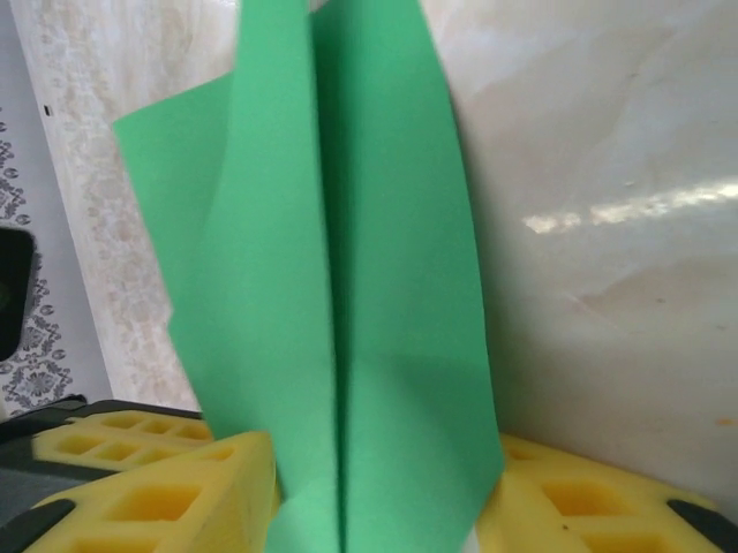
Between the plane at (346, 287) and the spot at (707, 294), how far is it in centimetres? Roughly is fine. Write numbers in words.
Six centimetres.

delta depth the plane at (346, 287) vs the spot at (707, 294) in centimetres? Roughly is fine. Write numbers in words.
Three centimetres.

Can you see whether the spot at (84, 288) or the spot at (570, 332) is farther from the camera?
The spot at (84, 288).

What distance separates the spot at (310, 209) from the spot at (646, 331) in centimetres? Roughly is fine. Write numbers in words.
Seven centimetres.

